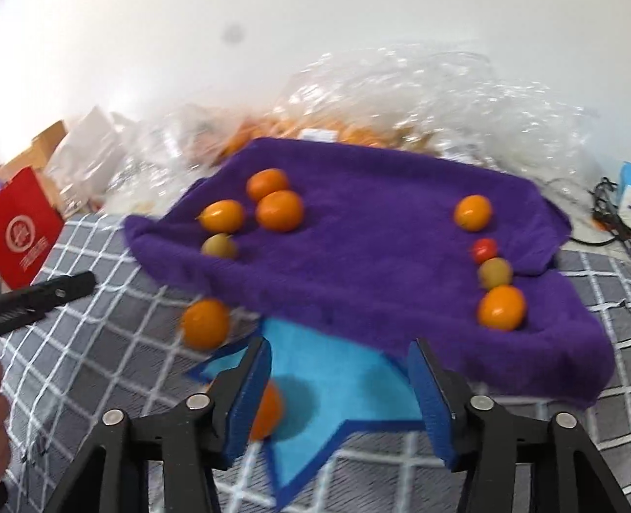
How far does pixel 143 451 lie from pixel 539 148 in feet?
1.50

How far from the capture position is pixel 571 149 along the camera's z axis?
27.2 centimetres

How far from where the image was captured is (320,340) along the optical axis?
19.2cm

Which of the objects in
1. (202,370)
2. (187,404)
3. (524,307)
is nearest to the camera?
(187,404)

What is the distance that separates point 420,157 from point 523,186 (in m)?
0.12

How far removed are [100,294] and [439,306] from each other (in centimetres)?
30.8

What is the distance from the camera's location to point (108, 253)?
0.941 feet

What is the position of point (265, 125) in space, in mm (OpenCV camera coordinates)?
(-76, -190, 406)

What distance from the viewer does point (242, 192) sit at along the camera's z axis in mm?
311

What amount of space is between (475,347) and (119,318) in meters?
0.27

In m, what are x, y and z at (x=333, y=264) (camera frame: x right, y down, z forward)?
(0.014, 0.006, 0.235)

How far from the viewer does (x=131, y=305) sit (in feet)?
0.75

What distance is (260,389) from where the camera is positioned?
9.5cm

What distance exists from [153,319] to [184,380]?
0.07 metres

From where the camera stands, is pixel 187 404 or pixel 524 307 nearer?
pixel 187 404

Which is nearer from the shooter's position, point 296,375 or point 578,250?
point 296,375

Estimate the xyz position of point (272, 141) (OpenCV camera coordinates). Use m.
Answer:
(-0.055, -0.142, 0.353)

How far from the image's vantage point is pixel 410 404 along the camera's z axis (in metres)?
0.15

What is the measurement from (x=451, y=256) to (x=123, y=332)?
279 millimetres

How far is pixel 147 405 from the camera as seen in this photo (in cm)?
16.4

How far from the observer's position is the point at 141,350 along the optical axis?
0.649 feet

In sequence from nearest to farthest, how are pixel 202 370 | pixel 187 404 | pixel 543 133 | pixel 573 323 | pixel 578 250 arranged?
pixel 187 404
pixel 573 323
pixel 202 370
pixel 578 250
pixel 543 133
